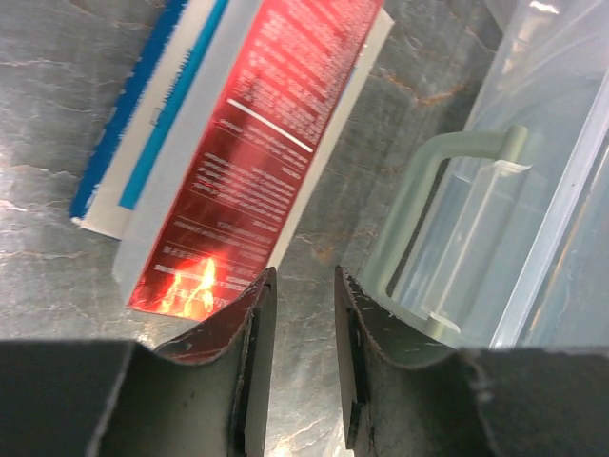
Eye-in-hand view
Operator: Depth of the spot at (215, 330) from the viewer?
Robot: 8.7 cm or so.
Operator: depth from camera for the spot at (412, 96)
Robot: The depth is 31.0 cm.
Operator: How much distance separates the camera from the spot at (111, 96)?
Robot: Looks like 18.4 cm.
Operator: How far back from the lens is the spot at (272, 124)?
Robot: It's 16.3 cm away.
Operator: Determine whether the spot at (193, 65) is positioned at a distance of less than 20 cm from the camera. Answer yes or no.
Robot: Yes
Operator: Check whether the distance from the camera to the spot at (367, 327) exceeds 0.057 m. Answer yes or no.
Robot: Yes
